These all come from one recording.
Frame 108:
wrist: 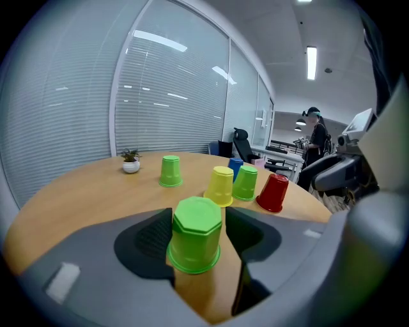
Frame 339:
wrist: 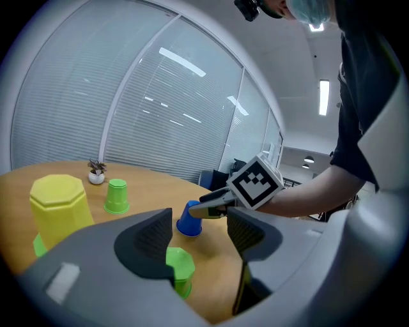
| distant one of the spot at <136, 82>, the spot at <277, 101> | spot at <277, 101> |
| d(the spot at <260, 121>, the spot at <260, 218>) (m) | 2.00 |
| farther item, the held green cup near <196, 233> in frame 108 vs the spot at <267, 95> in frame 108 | spot at <267, 95> in frame 108 |
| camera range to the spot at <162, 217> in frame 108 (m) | 0.07 |
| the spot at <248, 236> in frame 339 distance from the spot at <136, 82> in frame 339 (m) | 0.91 |
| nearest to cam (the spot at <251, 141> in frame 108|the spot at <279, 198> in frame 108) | spot at <279, 198> in frame 108 |
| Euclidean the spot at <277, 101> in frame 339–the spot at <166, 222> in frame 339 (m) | 3.34 |
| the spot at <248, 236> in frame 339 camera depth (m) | 0.06 |
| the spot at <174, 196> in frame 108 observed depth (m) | 0.22 |
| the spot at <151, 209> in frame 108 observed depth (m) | 0.17 |
